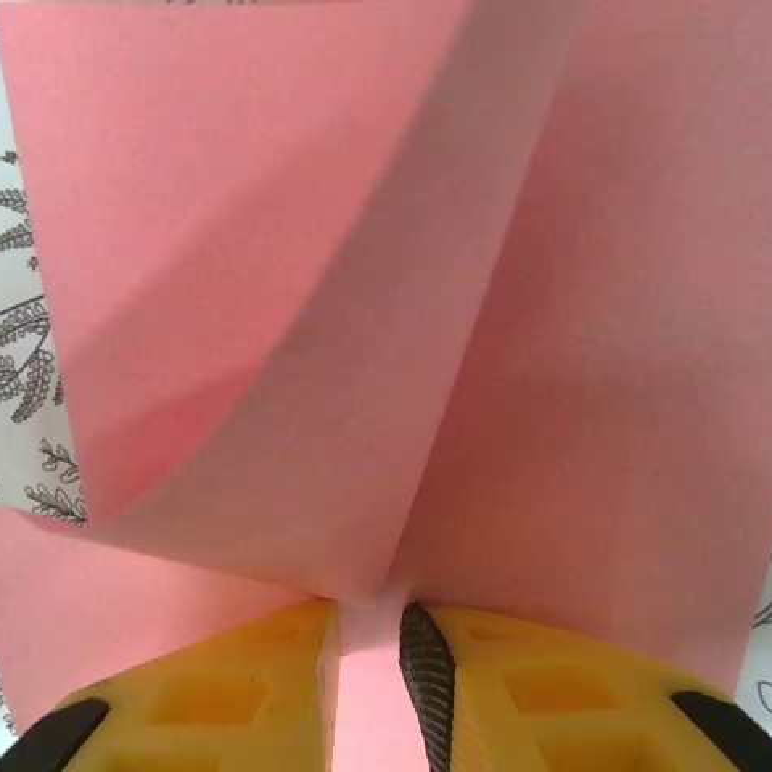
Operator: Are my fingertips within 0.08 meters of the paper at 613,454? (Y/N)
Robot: Y
